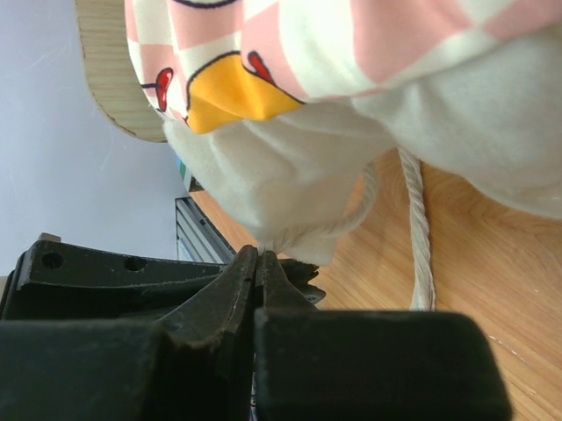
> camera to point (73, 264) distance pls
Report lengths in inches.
6.2 in
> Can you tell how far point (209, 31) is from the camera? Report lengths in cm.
7.5 cm
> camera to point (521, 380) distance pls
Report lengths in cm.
16.7 cm
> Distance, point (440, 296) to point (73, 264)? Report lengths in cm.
17.8 cm
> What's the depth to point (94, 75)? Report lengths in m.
0.147 m
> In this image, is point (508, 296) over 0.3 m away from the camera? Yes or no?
no
